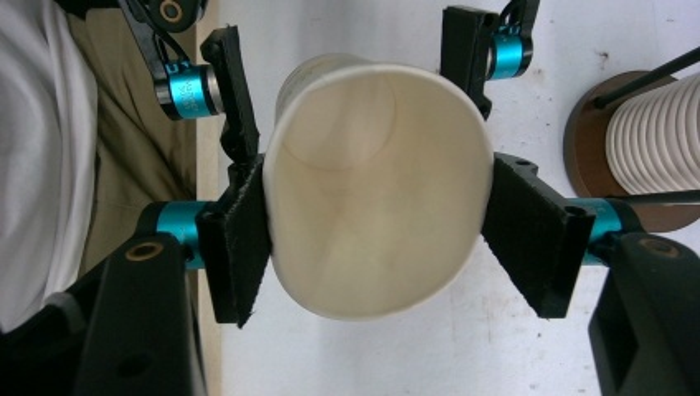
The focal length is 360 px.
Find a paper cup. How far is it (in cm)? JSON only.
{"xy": [377, 170], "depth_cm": 16.1}
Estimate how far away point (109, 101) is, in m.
0.30
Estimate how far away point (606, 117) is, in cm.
22.9
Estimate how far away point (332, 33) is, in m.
0.23
